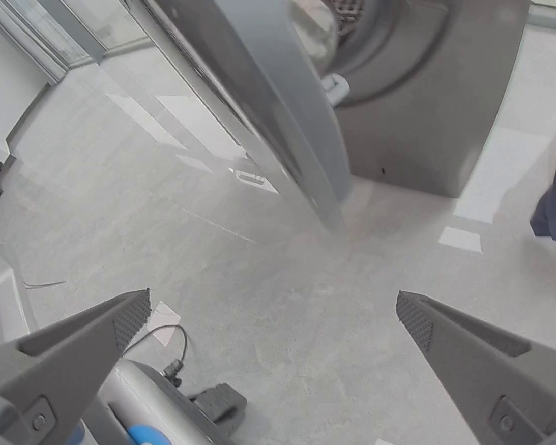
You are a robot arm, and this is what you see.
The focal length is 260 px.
Query: When you look at this picture and think about how far things are from the camera, which would you say is nearer, the surface at (185, 308) or the surface at (326, 379)?
Result: The surface at (326, 379).
Query: Would you say the surface at (417, 152) sits under 30 in away from the camera?
Result: Yes.
Query: Is the camera closer to the surface at (74, 113) than to the surface at (59, 218)?
Result: No.
Query: Estimate how far from the lens the surface at (438, 137) is.
Result: 13.6 in.
Query: Say the depth of the surface at (210, 314).
Result: 24.5 in.
